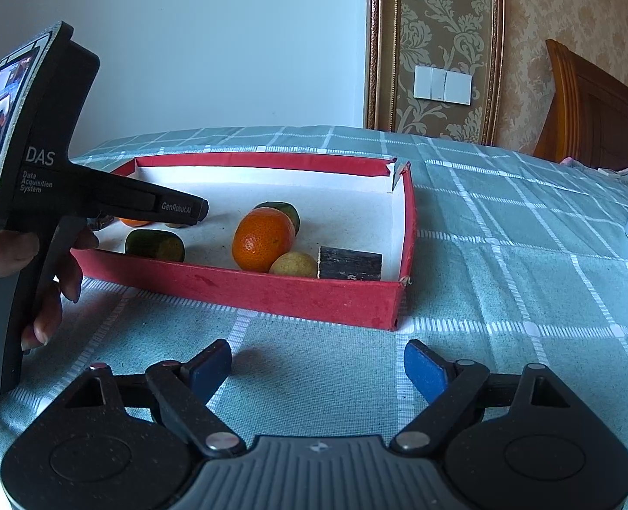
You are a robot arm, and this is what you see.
Find the distance between pixel (334, 377) and the camera. (Unit: centimetres) Roughly is fine. Number only.
15
How far from the camera would you say pixel (84, 78) is, in centimetres? Roughly is fine. Number only.
12
is pixel (171, 410) further away than 3.8cm from cam
Yes.
Depth estimate for pixel (350, 367), please. (Unit: centimetres) Roughly is fine. Number only.
16
